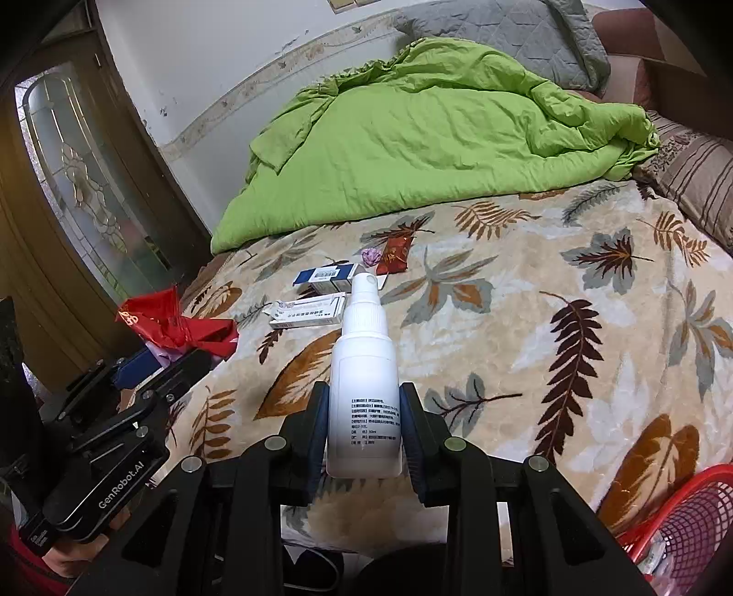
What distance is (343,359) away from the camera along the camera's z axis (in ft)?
0.382

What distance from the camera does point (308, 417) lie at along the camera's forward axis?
0.095 metres

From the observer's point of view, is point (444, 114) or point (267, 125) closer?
point (444, 114)

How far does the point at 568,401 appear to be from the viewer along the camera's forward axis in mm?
179

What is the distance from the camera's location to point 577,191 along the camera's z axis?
0.396 m

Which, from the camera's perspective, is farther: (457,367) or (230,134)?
(230,134)

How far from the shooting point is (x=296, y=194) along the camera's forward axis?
0.648 metres

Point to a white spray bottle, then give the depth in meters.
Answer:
[364, 381], 0.108 meters

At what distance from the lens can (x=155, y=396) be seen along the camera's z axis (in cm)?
11.2

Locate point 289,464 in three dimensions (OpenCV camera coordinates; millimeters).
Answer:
(-22, 44, 74)

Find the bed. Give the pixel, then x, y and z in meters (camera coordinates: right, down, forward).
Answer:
(550, 367), at (0.169, 0.045, 0.208)

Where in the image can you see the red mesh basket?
(687, 518)

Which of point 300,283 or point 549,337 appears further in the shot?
point 300,283

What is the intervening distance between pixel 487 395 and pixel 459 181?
1.499 ft

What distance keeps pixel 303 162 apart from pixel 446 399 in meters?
0.657

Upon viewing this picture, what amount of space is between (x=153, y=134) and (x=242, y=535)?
58.92 inches

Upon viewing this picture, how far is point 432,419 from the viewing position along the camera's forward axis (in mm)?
94

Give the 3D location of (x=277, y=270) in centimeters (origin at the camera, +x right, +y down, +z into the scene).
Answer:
(-17.4, -9.7, 56.1)

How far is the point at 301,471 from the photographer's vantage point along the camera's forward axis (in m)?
0.072

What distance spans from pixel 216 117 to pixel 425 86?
85.6 centimetres
